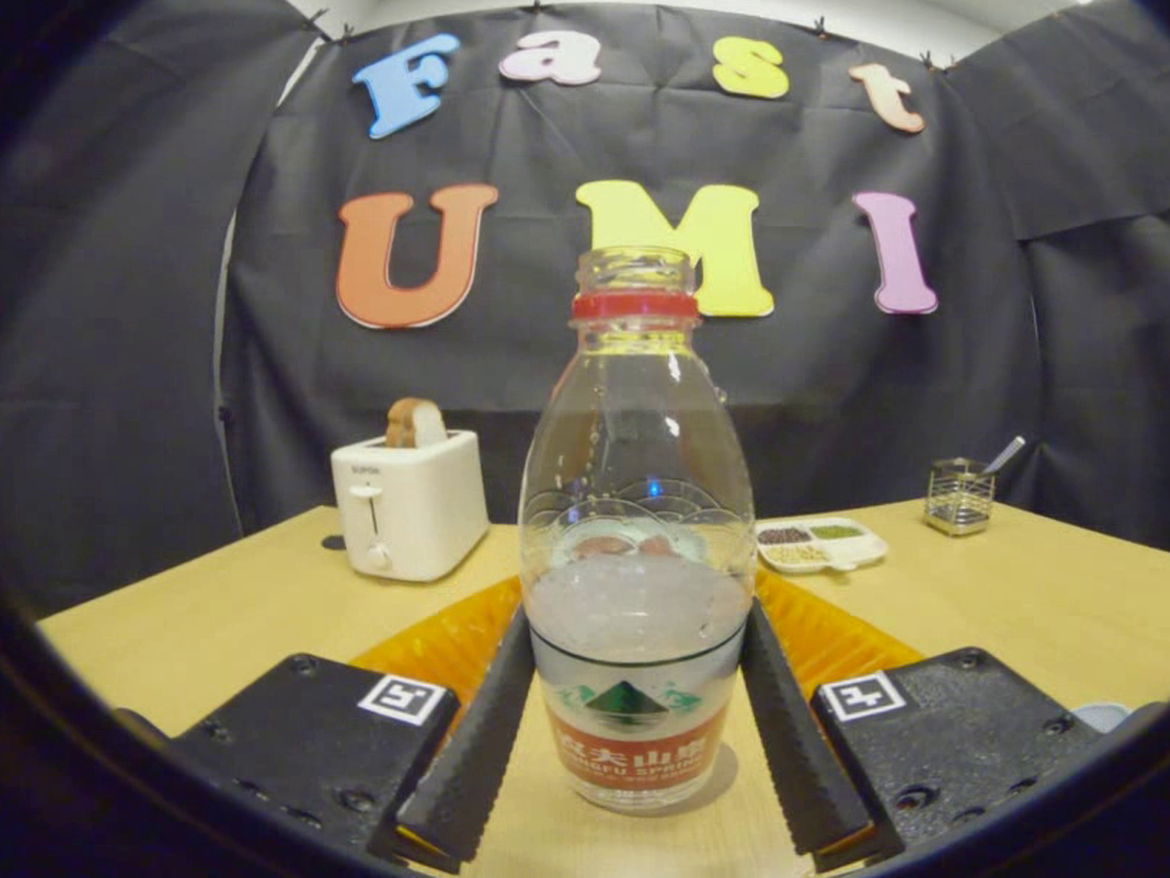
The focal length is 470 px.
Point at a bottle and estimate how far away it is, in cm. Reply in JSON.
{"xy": [637, 506], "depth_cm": 9.5}
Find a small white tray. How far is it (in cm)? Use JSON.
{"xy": [828, 542], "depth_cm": 52.6}
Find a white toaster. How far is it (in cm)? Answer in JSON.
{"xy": [408, 487], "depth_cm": 41.4}
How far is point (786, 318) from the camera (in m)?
0.784
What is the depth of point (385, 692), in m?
0.062
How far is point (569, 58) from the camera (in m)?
0.784
